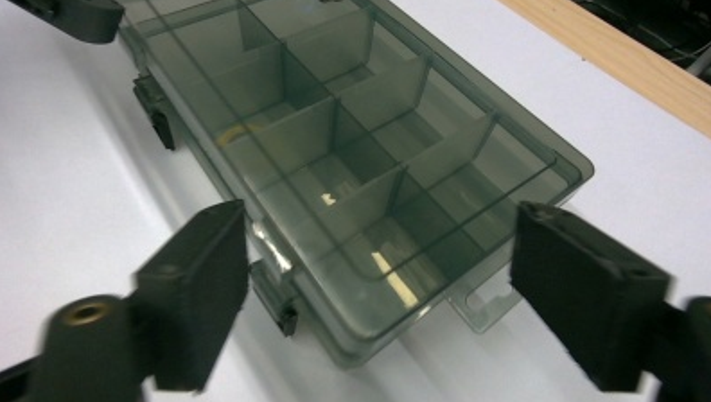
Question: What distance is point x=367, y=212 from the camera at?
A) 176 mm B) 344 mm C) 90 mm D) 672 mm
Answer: A)

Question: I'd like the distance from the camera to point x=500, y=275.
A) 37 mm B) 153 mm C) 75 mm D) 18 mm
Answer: B)

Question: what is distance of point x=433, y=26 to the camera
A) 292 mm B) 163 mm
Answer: A)

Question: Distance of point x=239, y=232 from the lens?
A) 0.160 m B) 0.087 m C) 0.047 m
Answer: B)

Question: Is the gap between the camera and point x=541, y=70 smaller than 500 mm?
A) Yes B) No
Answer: A)

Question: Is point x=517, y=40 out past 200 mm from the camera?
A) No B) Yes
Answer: B)

